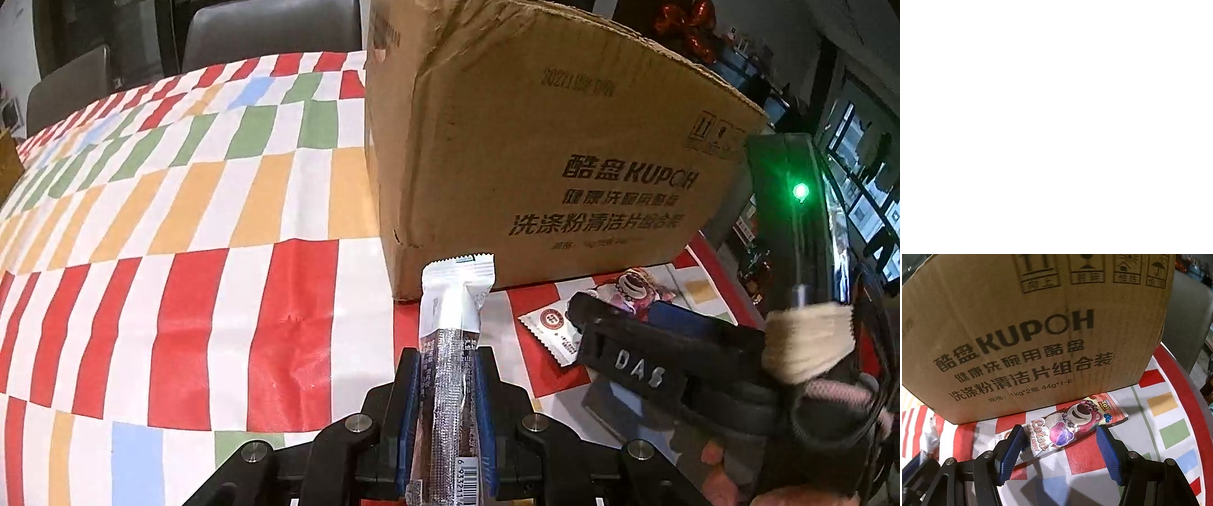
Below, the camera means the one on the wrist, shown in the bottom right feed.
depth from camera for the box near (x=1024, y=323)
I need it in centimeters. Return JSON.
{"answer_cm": 6.0}

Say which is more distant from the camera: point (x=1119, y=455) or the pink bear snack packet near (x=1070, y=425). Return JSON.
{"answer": "pink bear snack packet near (x=1070, y=425)"}

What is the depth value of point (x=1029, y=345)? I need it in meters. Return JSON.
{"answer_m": 0.071}

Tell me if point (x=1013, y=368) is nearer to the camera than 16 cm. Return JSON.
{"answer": true}

